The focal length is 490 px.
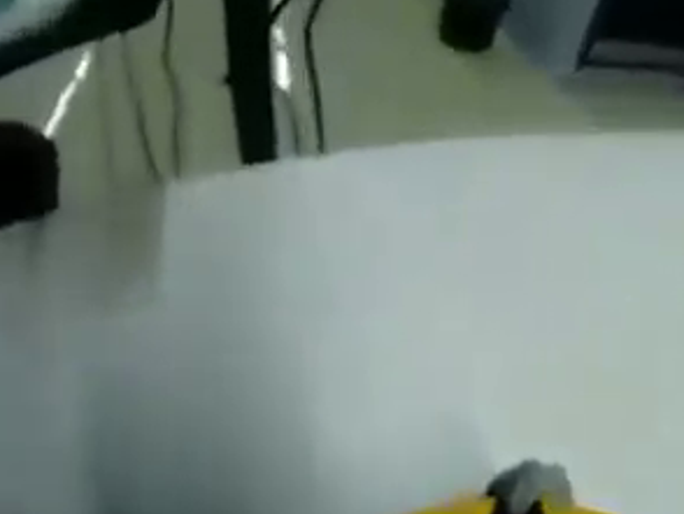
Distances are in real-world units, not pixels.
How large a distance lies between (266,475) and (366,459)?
38mm

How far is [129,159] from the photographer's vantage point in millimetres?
1518

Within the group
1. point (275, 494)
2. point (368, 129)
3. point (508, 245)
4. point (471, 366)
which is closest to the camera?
point (275, 494)

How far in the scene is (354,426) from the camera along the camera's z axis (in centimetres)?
17.8

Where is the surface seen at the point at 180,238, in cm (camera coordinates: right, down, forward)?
(-8.1, -1.0, 23.7)

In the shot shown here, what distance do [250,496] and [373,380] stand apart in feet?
0.22

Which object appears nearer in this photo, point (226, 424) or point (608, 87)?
point (226, 424)

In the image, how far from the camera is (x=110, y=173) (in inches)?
58.48

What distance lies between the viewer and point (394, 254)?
228mm

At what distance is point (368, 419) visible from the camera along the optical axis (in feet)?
0.59

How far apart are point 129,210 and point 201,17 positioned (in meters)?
2.24

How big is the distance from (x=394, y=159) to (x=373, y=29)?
189.9cm

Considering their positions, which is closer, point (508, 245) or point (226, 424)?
point (226, 424)

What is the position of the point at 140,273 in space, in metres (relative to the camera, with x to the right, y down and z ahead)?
(-0.098, 0.006, 0.225)

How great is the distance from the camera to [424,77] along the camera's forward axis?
1.72 m

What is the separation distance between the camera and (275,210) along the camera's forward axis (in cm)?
24.7

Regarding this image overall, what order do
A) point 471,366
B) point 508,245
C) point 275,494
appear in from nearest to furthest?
point 275,494 < point 471,366 < point 508,245

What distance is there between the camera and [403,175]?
262 millimetres

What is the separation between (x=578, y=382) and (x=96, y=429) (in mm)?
203

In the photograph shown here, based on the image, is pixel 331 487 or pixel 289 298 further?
pixel 289 298

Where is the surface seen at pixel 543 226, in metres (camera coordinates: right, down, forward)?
(0.103, -0.016, 0.239)

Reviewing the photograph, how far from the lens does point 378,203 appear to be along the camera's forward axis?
0.816ft

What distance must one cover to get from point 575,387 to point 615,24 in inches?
69.84
